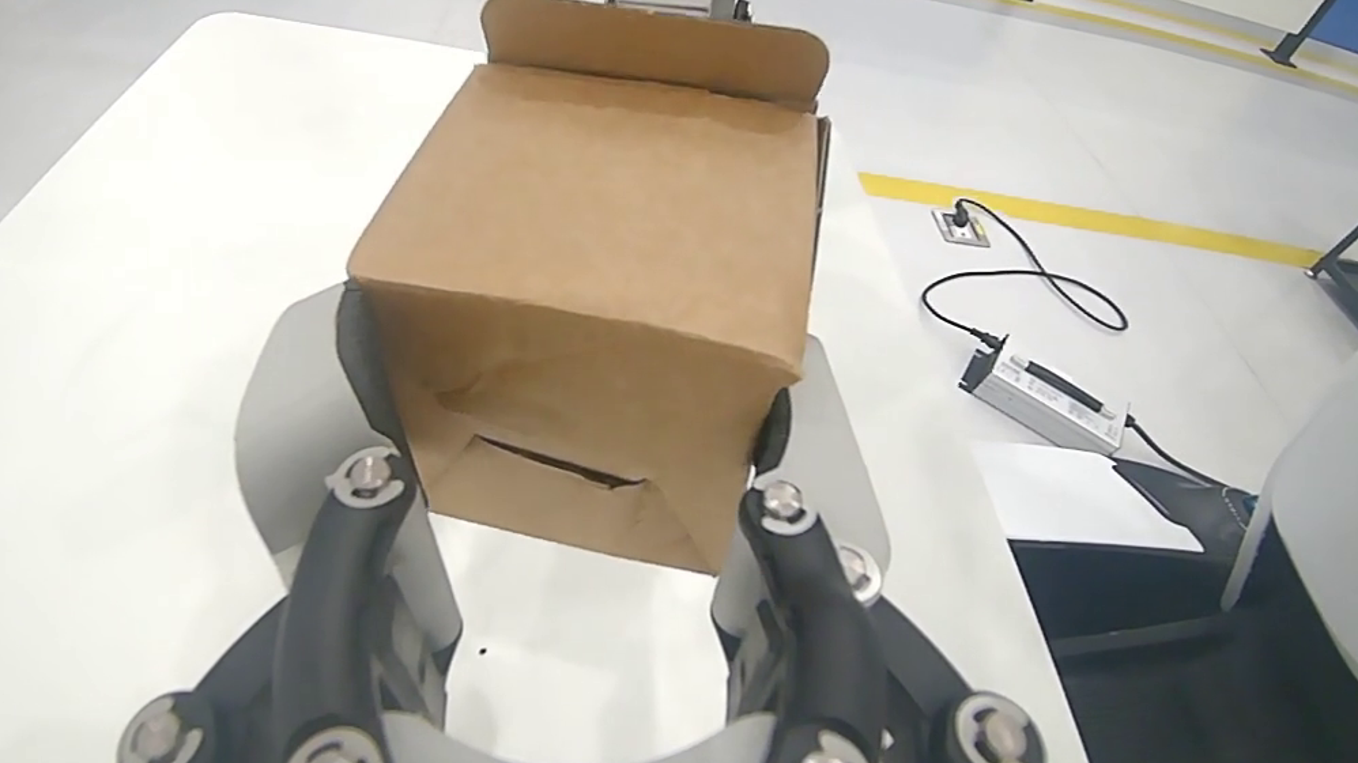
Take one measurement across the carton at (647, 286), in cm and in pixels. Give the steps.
Physical size ≈ 7.7 cm
Endpoints: (355, 246), (808, 309)
Size in the image = √((808 − 355)² + (309 − 246)²) = 457 px
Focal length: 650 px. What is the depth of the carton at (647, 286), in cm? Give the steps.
Depth = focal length × physical size ÷ size in the image = 650 × 7.7 ÷ 457 = 11.0 cm
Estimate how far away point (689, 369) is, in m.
0.11
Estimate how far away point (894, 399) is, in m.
0.41
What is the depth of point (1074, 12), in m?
2.74
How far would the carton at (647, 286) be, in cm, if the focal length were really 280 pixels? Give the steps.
Depth = focal length × physical size ÷ size in the image = 280 × 7.7 ÷ 457 = 4.7 cm
